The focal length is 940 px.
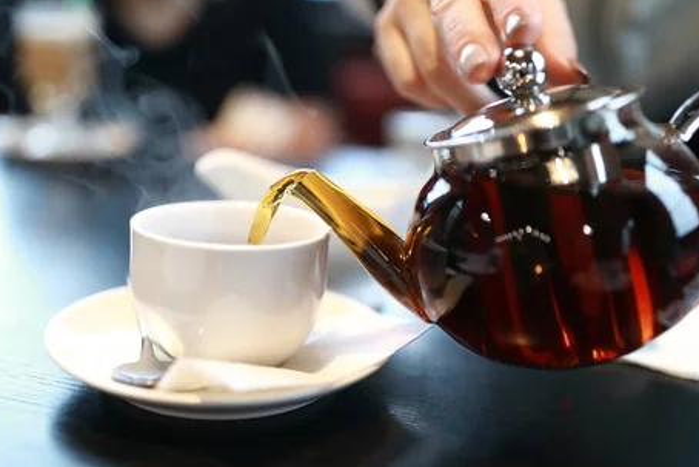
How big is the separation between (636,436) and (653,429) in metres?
0.02

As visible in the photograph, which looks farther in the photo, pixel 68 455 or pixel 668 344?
pixel 668 344

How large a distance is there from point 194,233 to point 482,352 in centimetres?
20

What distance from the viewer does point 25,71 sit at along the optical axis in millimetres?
1709

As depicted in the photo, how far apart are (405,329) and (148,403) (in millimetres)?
177

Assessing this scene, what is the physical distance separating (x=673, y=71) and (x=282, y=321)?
117cm

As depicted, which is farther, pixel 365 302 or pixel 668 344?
pixel 365 302

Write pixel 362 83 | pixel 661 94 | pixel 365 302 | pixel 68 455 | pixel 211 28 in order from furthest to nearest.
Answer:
pixel 362 83
pixel 211 28
pixel 661 94
pixel 365 302
pixel 68 455

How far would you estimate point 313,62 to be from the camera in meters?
2.25

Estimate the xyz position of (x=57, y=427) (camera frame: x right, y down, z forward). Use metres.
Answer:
(-0.15, 0.10, 0.48)

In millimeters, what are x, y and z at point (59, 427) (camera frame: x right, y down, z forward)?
(-148, 99, 477)

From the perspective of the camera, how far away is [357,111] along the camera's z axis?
2.65m

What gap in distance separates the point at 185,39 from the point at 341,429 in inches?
68.2

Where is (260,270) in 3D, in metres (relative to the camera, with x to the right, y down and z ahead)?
(-0.05, 0.02, 0.51)

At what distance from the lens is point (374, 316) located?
0.64 metres

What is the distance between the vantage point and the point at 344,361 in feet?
1.83

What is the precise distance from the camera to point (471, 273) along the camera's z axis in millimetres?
468

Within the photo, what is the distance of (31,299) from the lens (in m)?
0.69

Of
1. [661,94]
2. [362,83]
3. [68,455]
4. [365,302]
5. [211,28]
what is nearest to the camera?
[68,455]

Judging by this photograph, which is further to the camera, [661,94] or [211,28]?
[211,28]

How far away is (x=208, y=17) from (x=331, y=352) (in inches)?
65.4

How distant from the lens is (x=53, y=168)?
4.07 feet

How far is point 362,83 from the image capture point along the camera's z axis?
2689 millimetres
